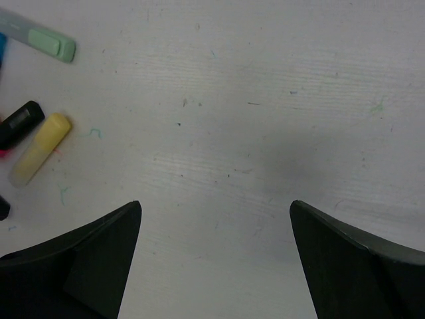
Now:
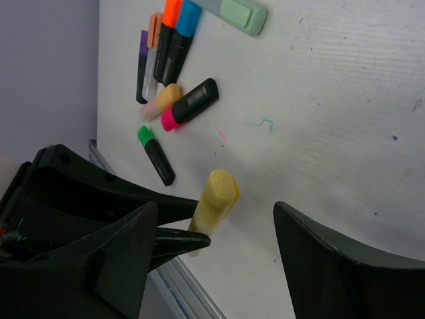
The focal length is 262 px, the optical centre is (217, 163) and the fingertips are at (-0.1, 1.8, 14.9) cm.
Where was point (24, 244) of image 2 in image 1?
out of view
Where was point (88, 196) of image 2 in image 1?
out of view
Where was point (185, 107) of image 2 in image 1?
[8, 131]
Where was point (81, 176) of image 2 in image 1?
out of view
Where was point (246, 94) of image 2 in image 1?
[71, 110]
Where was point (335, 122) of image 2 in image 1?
[143, 121]
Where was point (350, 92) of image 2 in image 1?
[147, 99]
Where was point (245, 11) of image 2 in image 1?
[54, 42]
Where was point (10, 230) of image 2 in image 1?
out of view
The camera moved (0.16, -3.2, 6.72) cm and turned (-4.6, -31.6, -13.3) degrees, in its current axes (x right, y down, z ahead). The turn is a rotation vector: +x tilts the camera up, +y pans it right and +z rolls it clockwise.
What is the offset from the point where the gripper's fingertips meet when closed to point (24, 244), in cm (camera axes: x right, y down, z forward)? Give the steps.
Match in image 1: out of view, so can't triangulate
Estimated depth ≈ 13.9 cm
Right of the camera ≈ -10.4 cm
Down from the camera ≈ 4.4 cm
Offset = (right, down, depth) - fingertips = (-10.4, 4.4, 13.9) - (-0.1, 1.8, 14.9) = (-10.3, 2.6, -1.0) cm
Would closing now pinch that exact spot? no
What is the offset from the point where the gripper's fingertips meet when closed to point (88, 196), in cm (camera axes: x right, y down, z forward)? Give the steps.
Match in image 1: out of view, so can't triangulate
Estimated depth ≈ 18.7 cm
Right of the camera = (x - centre x) · depth / focal length = (88 - 217) · 18.7 / 262 = -9.2 cm
Down from the camera = (y - centre y) · depth / focal length = (196 - 163) · 18.7 / 262 = 2.4 cm
Offset = (right, down, depth) - fingertips = (-9.2, 2.4, 18.7) - (-0.1, 1.8, 14.9) = (-9.1, 0.6, 3.8) cm
Would closing now pinch that exact spot? no
